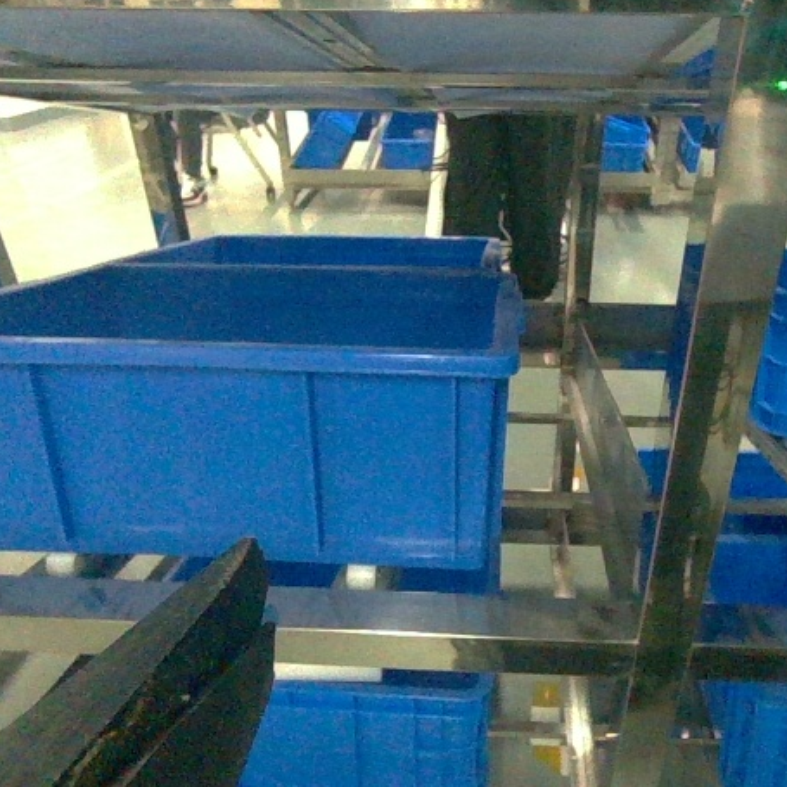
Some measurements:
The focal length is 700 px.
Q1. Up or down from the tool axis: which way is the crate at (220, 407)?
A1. down

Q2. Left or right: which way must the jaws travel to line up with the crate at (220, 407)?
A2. left

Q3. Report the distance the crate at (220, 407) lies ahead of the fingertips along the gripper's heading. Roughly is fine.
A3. 0.33 m

